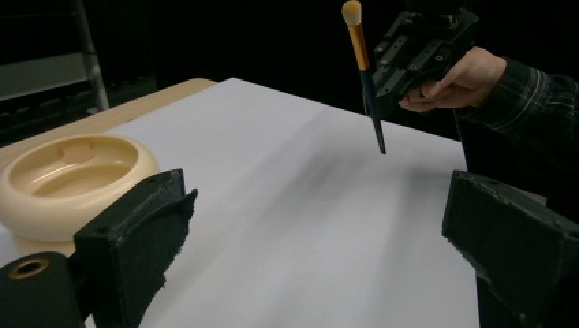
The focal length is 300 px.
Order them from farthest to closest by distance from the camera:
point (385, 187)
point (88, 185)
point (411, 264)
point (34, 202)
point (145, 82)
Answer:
point (145, 82), point (385, 187), point (411, 264), point (88, 185), point (34, 202)

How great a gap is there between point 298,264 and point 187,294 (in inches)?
4.00

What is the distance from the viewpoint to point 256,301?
24.9 centimetres

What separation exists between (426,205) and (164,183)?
0.365 metres

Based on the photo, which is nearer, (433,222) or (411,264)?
(411,264)

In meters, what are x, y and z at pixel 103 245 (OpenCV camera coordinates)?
(-0.037, 0.016, 0.059)

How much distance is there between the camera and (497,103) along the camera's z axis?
1.037ft

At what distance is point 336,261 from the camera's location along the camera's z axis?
0.957ft

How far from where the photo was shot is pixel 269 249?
0.295 metres

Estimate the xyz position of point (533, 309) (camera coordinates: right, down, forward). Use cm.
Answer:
(5.2, 3.1, 6.3)

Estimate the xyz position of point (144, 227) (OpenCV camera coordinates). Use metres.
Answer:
(-0.034, 0.015, 0.069)

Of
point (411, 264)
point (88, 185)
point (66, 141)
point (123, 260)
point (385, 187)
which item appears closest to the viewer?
point (123, 260)

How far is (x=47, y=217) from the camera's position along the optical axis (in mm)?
182

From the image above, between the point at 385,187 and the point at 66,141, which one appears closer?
the point at 66,141

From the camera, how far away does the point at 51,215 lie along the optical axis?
0.598 feet

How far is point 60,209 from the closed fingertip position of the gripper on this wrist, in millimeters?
169

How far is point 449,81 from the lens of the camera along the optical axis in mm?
274

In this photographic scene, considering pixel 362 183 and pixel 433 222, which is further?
pixel 362 183

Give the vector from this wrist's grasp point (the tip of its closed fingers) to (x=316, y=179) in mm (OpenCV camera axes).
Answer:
(26, 13, 284)

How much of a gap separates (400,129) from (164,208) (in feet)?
1.753

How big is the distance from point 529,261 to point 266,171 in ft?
1.131

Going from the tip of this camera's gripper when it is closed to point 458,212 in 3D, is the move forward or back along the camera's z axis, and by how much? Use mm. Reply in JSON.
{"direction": "back", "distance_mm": 28}

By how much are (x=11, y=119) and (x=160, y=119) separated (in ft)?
5.908

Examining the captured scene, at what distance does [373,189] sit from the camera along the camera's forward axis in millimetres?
392

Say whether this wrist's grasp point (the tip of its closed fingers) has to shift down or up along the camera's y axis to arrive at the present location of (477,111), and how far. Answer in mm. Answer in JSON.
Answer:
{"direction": "up", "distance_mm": 67}

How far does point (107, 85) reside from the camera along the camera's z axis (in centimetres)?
210.0

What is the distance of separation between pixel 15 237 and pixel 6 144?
1.779 m
